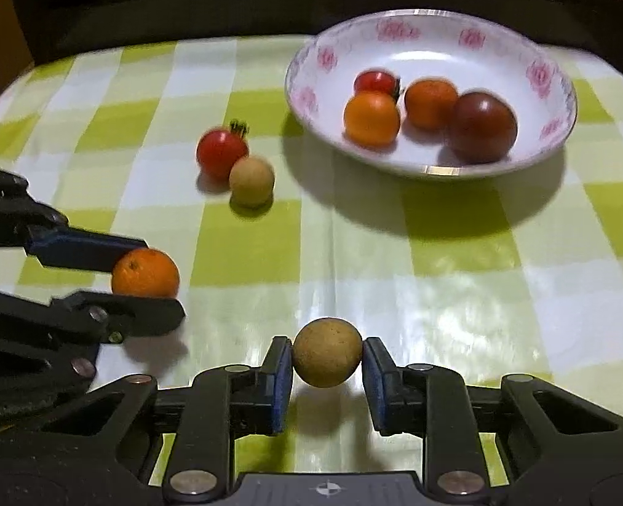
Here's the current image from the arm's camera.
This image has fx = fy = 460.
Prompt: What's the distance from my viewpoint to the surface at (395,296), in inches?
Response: 8.2

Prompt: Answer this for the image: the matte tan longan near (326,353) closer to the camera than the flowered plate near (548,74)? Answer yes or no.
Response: yes

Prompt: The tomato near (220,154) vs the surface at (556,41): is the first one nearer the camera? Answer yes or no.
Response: yes

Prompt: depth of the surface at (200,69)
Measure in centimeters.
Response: 34.0

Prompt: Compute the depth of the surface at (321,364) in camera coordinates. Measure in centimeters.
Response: 13.6

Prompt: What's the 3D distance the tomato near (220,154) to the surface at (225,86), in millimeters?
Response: 103

